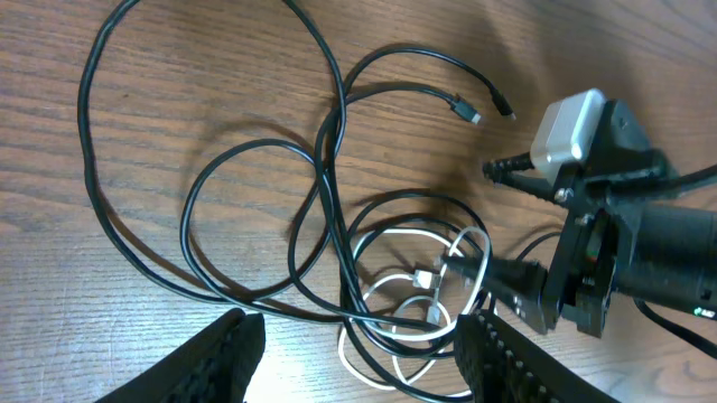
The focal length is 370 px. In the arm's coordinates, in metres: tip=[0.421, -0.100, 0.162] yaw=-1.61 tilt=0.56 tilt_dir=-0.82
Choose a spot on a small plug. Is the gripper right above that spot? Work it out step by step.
Small plug: at (464, 110)
Where the gripper would land: (259, 234)
Gap right in the picture ≈ 0.161 m
Gap up in the picture ≈ 0.096 m
Picture right, in the arm's axes = (cos(yaw), sin(yaw)) = (cos(-1.61), sin(-1.61)) = (-0.039, -0.999)
Picture up, in the arm's axes = (-sin(yaw), cos(yaw)) = (0.999, -0.039)
Move = gap right × picture right + gap up × picture up = 0.161 × (-0.039, -0.999) + 0.096 × (0.999, -0.039) = (0.090, -0.165) m
Target = tip + move = (0.421, -0.100) + (0.090, -0.165) = (0.511, -0.265) m
Distance to move = √(0.090² + (-0.165)²) = 0.188 m
Lined up (within 0.02 m)? 0.188 ≥ 0.02, so no
